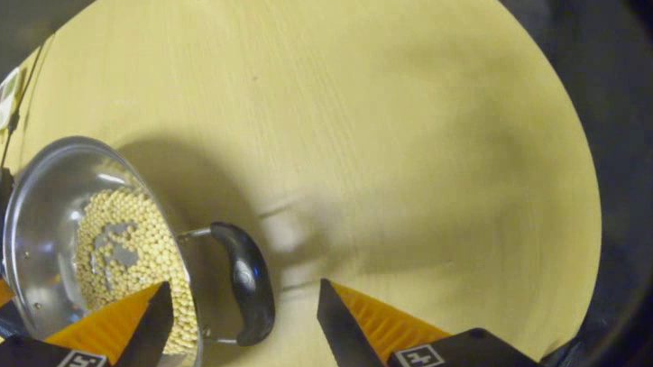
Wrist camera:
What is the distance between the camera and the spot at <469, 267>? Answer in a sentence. The camera is 18.7 cm from the spot at <469, 267>.
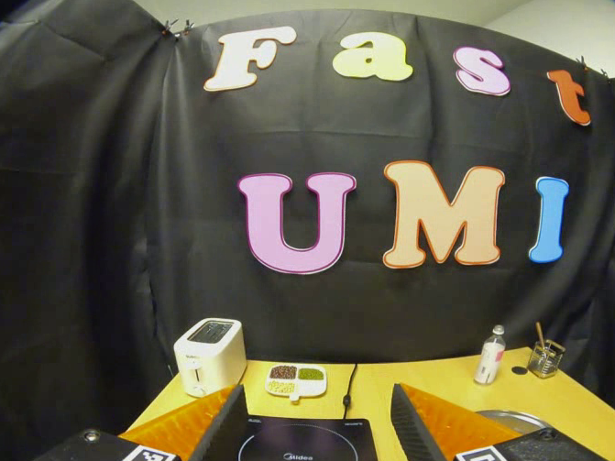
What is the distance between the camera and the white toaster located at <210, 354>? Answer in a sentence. The camera is 53.3 cm from the white toaster located at <210, 354>.
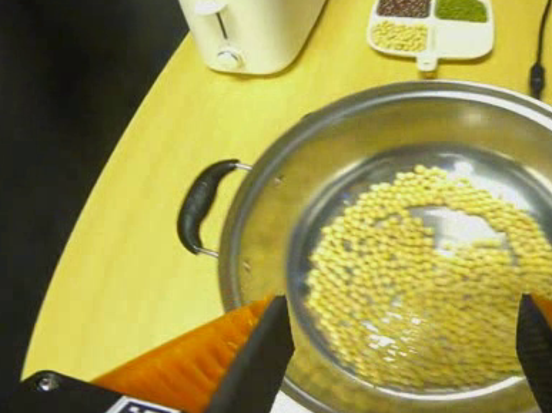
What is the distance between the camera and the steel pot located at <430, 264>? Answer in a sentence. The camera is 32.6 cm from the steel pot located at <430, 264>.
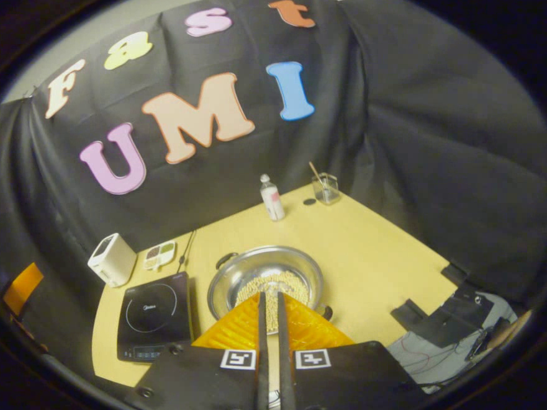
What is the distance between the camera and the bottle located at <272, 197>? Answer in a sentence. The camera is 71.3 cm from the bottle located at <272, 197>.
